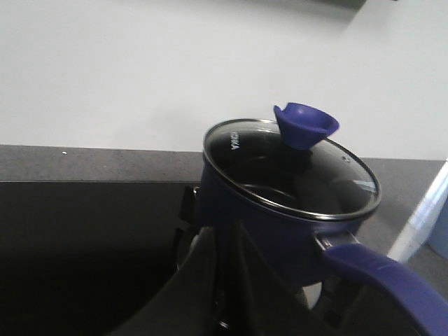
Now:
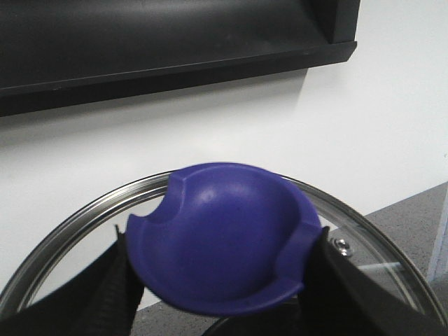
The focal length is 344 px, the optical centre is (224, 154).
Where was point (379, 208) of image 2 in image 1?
[380, 157]
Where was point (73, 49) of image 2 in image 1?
out of view
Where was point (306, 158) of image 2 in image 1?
[335, 83]
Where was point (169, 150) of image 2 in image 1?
[233, 27]
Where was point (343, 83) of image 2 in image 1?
[388, 28]
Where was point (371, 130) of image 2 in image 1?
[397, 81]
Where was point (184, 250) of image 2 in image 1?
moved
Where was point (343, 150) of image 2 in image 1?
[367, 89]
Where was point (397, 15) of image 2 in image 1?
out of view
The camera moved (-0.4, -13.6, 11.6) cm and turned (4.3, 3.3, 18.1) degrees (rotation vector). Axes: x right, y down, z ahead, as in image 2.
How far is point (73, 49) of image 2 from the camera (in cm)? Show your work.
In image 1: out of view, so can't triangulate
Estimated depth ≈ 28.4 cm
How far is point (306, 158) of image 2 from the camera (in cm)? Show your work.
In image 1: (335, 83)
Lens distortion: small
Corrected for the turn = (335, 83) rotated by (-4.3, -3.3, -18.1) degrees = (290, 83)
Shift in y = 83 - 158 = -75 px
Pixels from centre = 83 - 154 = -71 px
Depth = (focal length × move down - pixels from centre × move ahead) / shift = (344 × (-13.6) - (-71) × 11.6) / (-75) = (-4678.4 - (-823.6)) / (-75) = -3854.8 / (-75) = 51.4 cm
